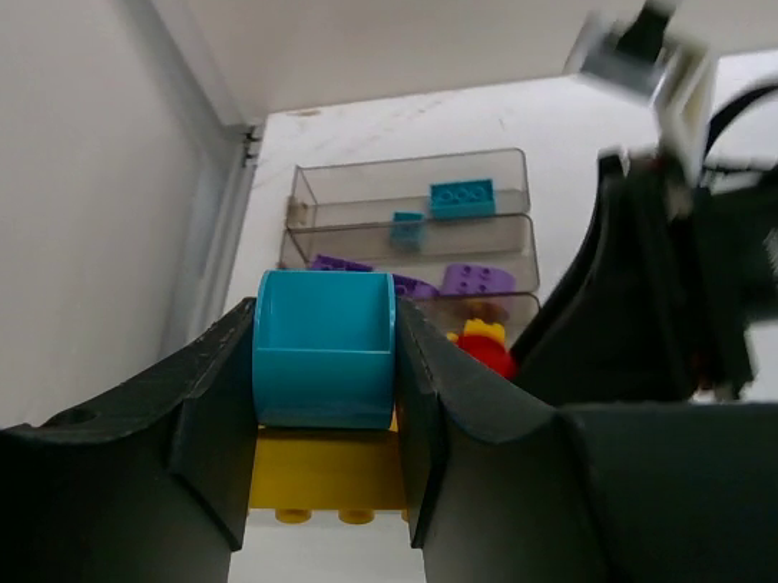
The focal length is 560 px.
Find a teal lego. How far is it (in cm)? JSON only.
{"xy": [323, 347], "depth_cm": 13.0}
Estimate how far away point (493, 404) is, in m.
0.077
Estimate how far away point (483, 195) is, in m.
0.554
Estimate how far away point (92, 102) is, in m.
0.554
